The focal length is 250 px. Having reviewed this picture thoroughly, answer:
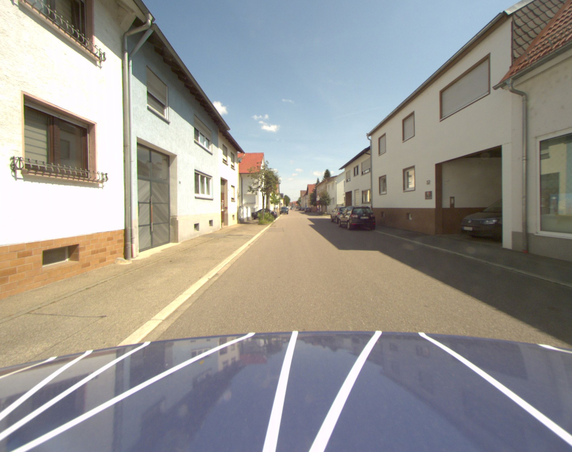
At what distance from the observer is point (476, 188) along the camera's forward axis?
11.2m

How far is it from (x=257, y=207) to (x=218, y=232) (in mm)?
18493

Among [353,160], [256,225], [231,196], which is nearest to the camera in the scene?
[231,196]

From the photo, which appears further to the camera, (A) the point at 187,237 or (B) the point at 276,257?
(A) the point at 187,237

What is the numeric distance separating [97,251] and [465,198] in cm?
1413

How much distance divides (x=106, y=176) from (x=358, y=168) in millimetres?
23411

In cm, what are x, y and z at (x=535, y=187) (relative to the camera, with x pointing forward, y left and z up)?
(658, -701, 107)

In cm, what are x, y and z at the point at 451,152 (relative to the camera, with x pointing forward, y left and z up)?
(995, -701, 310)

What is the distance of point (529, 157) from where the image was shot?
6625 millimetres

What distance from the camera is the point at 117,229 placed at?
670cm

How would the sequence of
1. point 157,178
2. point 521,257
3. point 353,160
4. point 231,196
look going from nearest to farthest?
point 521,257, point 157,178, point 231,196, point 353,160

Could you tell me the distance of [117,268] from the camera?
6587 mm

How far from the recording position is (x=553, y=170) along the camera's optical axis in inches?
253

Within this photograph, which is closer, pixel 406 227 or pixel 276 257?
pixel 276 257

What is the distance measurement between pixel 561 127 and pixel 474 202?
6025 mm

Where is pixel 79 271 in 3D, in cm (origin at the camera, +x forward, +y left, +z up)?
(559, 445, -95)

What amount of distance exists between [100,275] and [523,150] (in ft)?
39.0

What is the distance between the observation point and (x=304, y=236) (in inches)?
545

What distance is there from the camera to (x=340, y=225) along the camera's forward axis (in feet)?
60.0

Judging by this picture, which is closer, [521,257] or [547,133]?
[547,133]

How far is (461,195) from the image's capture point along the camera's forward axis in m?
11.3

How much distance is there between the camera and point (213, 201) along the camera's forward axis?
588 inches

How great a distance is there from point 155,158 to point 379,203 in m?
15.1
